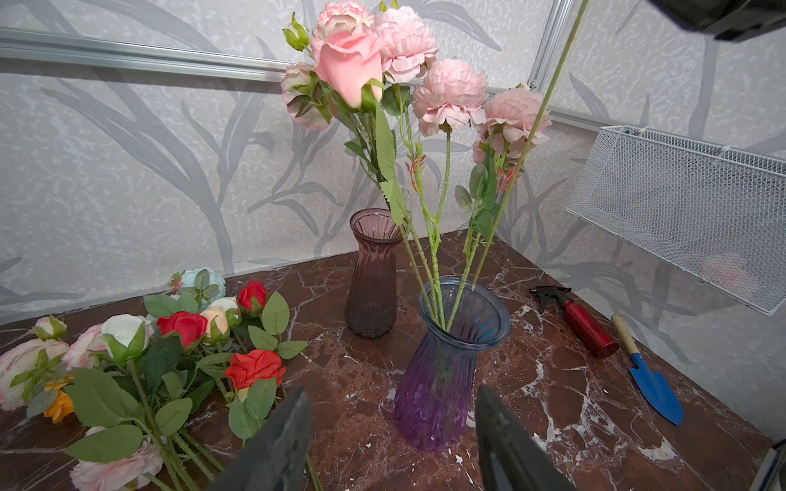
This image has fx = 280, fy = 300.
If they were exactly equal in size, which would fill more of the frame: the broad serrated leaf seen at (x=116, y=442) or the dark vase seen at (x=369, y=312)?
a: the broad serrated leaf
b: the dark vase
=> a: the broad serrated leaf
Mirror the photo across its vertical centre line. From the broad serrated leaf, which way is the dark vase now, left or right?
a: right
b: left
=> b: left
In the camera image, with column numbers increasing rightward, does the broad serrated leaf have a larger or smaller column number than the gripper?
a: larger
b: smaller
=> b: smaller
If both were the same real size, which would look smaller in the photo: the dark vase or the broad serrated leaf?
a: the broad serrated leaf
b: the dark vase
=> b: the dark vase
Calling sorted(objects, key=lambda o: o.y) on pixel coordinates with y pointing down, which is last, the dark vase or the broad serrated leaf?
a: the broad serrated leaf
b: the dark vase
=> a: the broad serrated leaf
